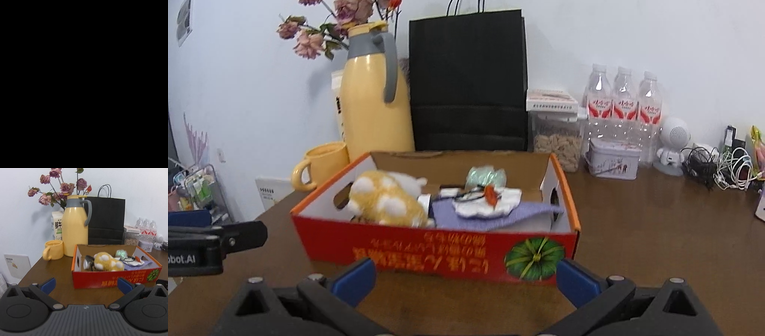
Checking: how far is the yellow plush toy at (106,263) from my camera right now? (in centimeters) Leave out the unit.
29.0

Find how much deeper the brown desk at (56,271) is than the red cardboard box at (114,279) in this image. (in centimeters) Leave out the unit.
10.9

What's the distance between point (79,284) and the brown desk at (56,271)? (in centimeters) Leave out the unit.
14.5

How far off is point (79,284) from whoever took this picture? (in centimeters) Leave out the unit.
28.5

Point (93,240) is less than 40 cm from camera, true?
no

